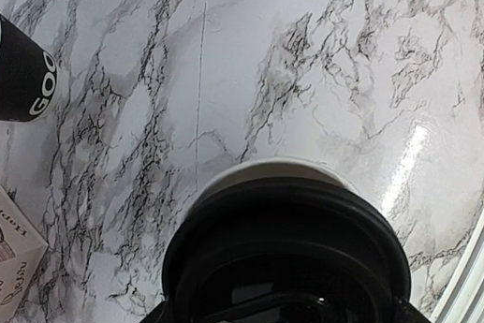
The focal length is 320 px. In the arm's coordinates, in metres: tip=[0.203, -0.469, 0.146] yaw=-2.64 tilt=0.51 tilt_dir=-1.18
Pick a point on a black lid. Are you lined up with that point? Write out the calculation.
Black lid: pixel (289, 270)
Where the gripper would land: (282, 318)
Offset right in the image: about 0.002 m
Offset up in the image: about 0.020 m
Image right, in the arm's axes = (cos(yaw), sin(yaw)) = (cos(-2.64), sin(-2.64)) = (-0.877, -0.481)
Image up, in the arm's axes = (-sin(yaw), cos(yaw)) = (0.481, -0.877)
Move = offset right * image right + offset up * image up = 0.002 * (-0.877, -0.481) + 0.020 * (0.481, -0.877) = (0.008, -0.019) m
Target = tip + move = (0.203, -0.469) + (0.008, -0.019) = (0.211, -0.488) m
Length of the move = sqrt(0.008^2 + (-0.019)^2) = 0.021 m
Lined up (within 0.02 m)? 0.021 >= 0.02, so no
